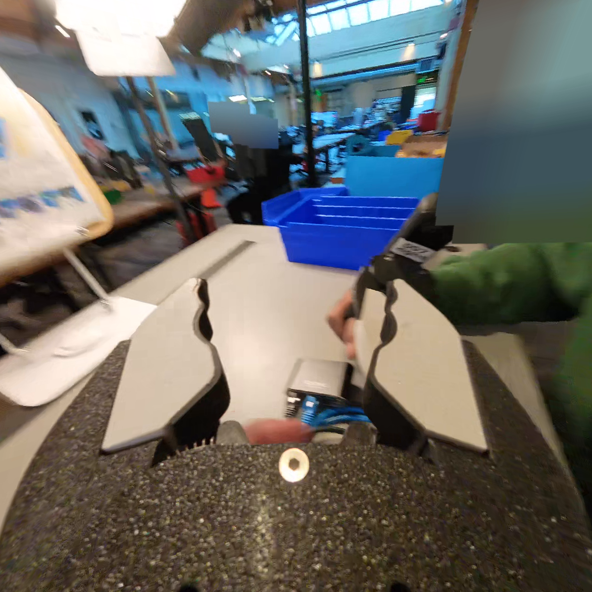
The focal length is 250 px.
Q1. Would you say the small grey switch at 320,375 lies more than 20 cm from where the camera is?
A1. yes

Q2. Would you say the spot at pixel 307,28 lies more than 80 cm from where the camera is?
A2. yes

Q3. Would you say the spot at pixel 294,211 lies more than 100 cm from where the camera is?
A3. no

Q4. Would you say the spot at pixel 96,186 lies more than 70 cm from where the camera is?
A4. no

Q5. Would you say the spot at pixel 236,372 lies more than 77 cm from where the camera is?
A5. no

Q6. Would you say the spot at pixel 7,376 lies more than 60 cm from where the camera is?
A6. no

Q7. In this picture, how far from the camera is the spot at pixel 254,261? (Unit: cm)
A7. 63.1 cm

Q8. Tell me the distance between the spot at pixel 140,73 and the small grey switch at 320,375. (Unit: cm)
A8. 73.9 cm

